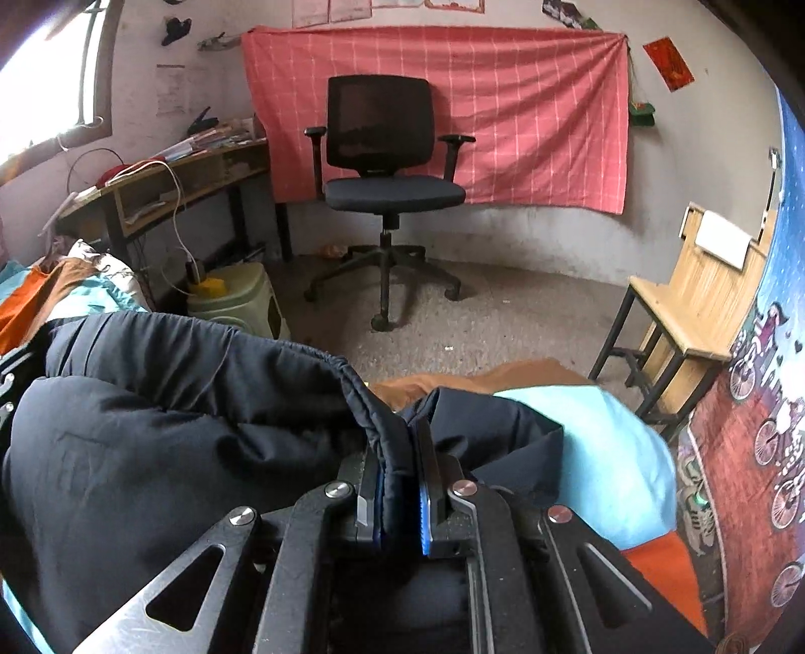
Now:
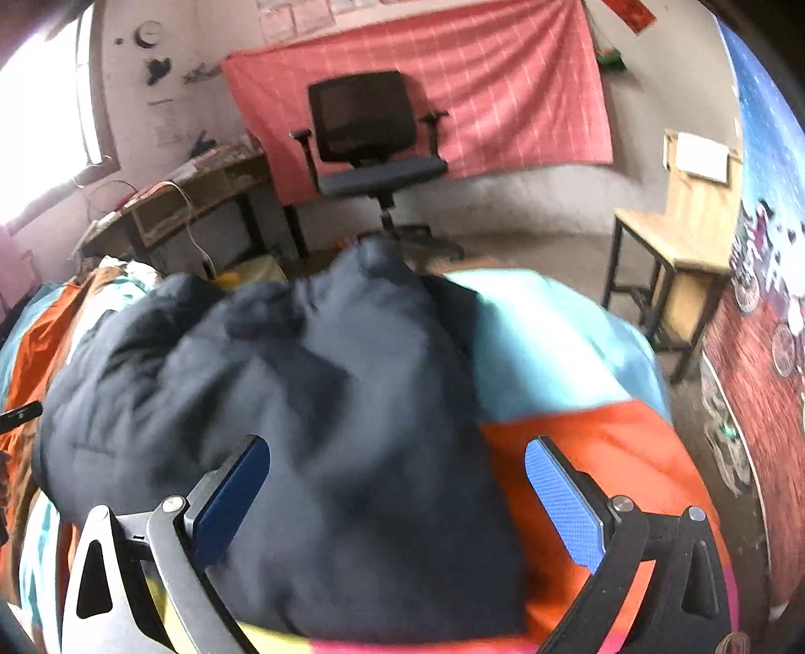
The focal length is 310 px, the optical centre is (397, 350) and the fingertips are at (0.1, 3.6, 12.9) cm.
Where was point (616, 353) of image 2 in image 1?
[661, 481]
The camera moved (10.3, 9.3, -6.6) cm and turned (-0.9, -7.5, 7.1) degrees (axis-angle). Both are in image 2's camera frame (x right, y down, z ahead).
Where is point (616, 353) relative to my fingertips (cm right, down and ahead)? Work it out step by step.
Match in image 1: (661, 481)
Lens distortion: too large to triangulate
Estimated depth ≈ 23.6 cm
Right of the camera ≈ 20.4 cm
Down from the camera ≈ 0.3 cm
Offset = (right, down, depth) - fingertips = (20.4, 0.3, 23.6) - (0.1, 3.6, 12.9) = (20.3, -3.3, 10.7) cm
Would the fingertips close on that exact spot? no
